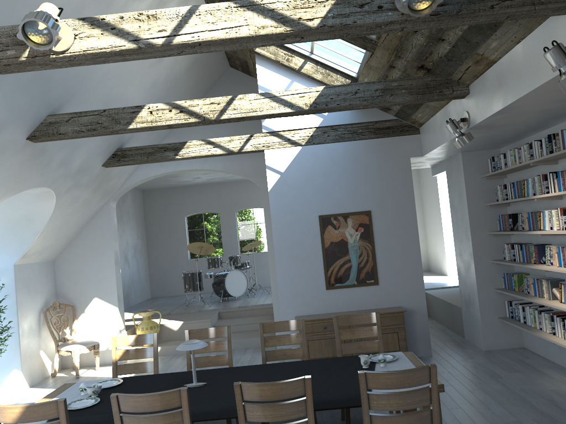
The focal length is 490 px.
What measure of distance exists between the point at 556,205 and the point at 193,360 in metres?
4.35

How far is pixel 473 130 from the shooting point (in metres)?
5.18

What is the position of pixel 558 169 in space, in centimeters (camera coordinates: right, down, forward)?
(306, -48, 545)

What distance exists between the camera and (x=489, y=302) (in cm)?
678

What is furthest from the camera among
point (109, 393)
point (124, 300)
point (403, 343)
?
point (124, 300)

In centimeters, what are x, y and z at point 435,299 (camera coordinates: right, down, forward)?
(279, 160, 894)

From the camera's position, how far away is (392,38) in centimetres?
471

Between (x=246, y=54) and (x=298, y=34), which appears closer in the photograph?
(x=298, y=34)

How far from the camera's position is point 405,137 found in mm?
6915

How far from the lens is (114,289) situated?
8.20m

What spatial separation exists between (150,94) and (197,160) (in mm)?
1845

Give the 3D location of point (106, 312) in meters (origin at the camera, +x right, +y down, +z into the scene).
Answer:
(-2.94, 1.68, 8.19)

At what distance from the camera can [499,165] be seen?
21.4 feet

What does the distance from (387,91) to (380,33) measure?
186 centimetres

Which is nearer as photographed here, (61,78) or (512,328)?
(61,78)

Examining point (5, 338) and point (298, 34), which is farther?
point (5, 338)

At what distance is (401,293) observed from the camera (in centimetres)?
682

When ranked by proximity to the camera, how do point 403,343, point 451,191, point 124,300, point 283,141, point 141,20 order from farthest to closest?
point 124,300, point 451,191, point 283,141, point 403,343, point 141,20

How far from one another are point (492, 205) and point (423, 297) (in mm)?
1590

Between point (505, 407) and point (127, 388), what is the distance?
351 cm

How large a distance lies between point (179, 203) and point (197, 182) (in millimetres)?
1028

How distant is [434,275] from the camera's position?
1210 cm

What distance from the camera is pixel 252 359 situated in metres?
7.53
